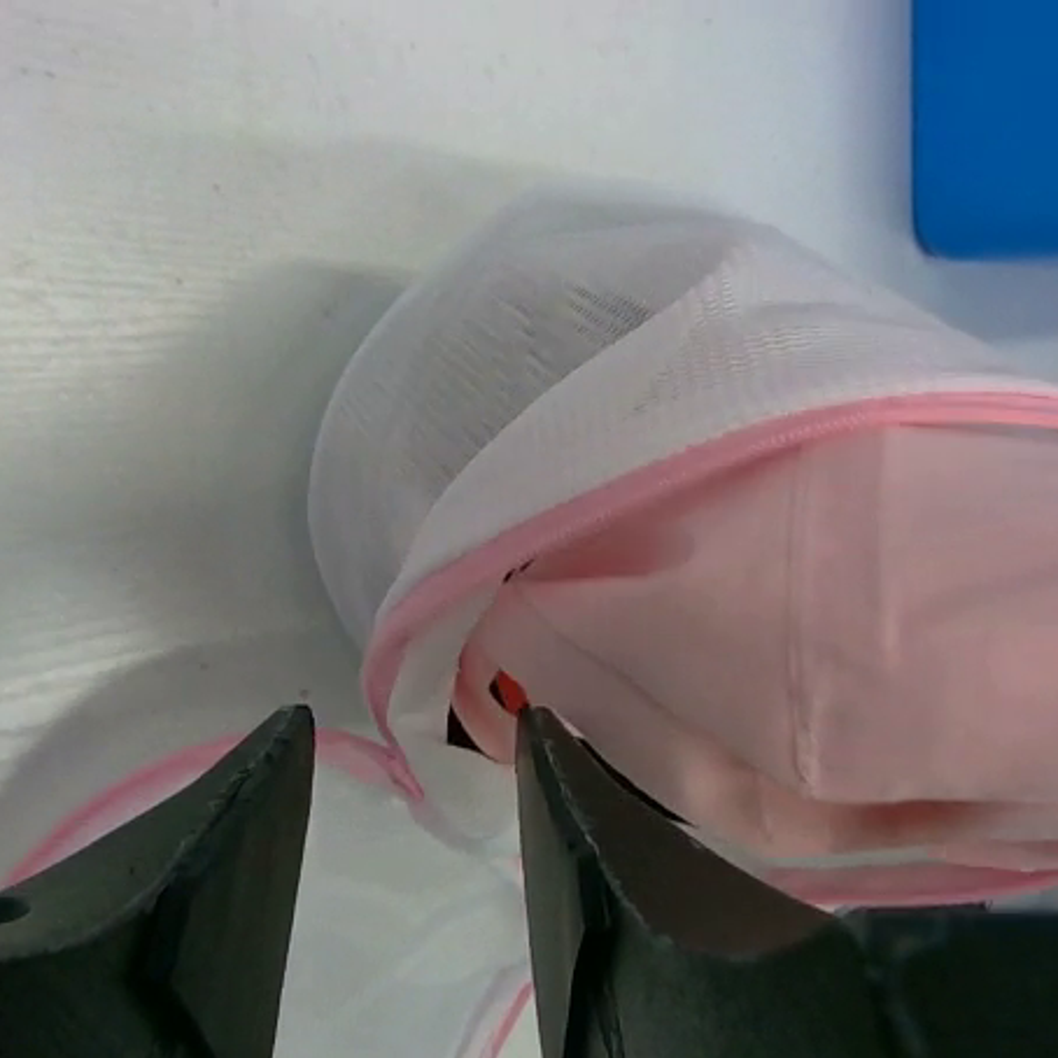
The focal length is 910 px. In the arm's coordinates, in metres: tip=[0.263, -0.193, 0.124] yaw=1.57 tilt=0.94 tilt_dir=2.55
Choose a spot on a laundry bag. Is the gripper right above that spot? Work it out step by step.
Laundry bag: at (847, 581)
Spot straight below the gripper: (374, 696)
Offset right in the image ≈ 0.037 m
Offset up in the image ≈ 0.024 m
Image right, in the arm's axes = (cos(yaw), sin(yaw)) = (cos(1.57), sin(1.57)) = (0.001, 1.000)
Image up, in the arm's axes = (-sin(yaw), cos(yaw)) = (-1.000, 0.001)
Move = offset right × image right + offset up × image up = 0.037 × (0.001, 1.000) + 0.024 × (-1.000, 0.001) = (-0.024, 0.037) m
Goal = tip + move = (0.263, -0.193) + (-0.024, 0.037) = (0.239, -0.156) m
Length of the move = √((-0.024)² + 0.037²) = 0.044 m
Lined up (within 0.02 m)? 0.044 ≥ 0.02, so no
